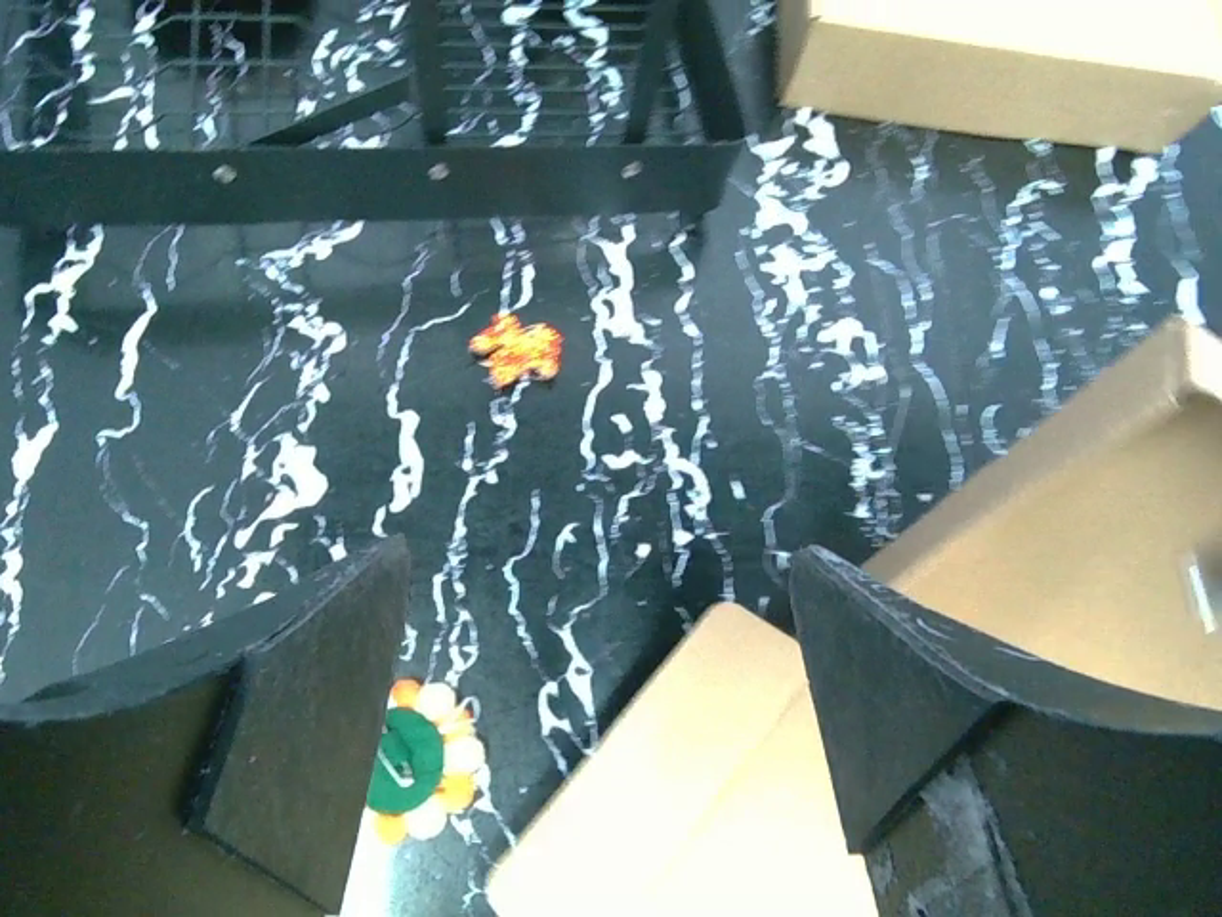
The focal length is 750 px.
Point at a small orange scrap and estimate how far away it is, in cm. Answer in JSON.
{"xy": [516, 352], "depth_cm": 38.7}
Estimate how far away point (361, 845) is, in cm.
31.7
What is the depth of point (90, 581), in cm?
33.8
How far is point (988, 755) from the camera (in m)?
0.079
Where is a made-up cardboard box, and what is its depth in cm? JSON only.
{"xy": [1121, 75], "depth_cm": 43.2}
